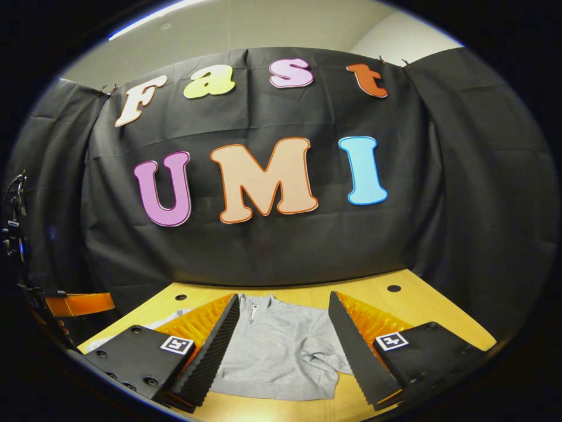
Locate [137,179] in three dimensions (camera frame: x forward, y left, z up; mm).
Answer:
(610, 601, 155)

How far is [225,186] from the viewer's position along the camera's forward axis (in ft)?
2.114

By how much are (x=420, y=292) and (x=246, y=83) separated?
1.164 m

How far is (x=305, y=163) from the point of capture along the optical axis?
26.00 inches

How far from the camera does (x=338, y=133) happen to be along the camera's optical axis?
0.670 metres

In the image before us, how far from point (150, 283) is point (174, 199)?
18.79 inches

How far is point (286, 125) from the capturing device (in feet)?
2.151

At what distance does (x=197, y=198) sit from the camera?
64.9cm

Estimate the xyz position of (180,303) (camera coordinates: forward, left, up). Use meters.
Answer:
(0.549, 0.380, -0.390)

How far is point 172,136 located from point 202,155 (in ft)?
0.600

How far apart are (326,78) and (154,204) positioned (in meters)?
0.992

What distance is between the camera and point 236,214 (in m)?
0.653

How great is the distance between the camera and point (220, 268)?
0.683 metres

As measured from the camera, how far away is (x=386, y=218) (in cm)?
66.2

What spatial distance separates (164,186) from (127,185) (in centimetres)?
20.2

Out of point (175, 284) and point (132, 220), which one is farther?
point (175, 284)

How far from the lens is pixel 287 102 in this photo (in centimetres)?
65.5

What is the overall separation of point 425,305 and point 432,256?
39.5cm

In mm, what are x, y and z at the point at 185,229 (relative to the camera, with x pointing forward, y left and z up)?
(660, 369, -79)
